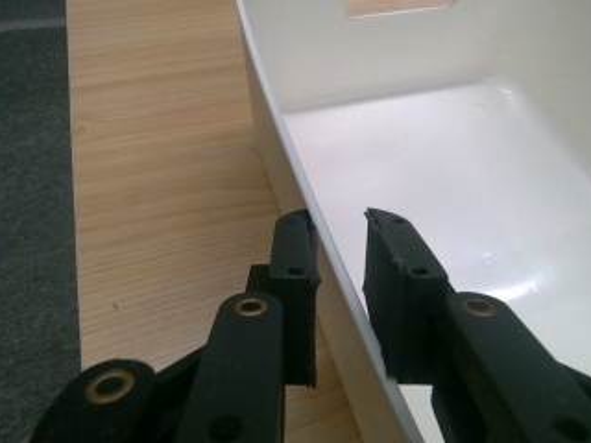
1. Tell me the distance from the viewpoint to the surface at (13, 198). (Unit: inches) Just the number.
35.8
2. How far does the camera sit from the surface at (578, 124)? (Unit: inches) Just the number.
9.3
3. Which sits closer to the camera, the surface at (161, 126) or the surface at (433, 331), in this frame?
surface at (433, 331)
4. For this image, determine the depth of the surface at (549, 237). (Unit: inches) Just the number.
8.4
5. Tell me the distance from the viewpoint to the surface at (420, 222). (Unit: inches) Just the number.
8.5
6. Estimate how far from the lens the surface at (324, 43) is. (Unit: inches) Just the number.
8.8
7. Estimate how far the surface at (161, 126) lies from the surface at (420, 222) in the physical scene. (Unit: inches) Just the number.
6.3
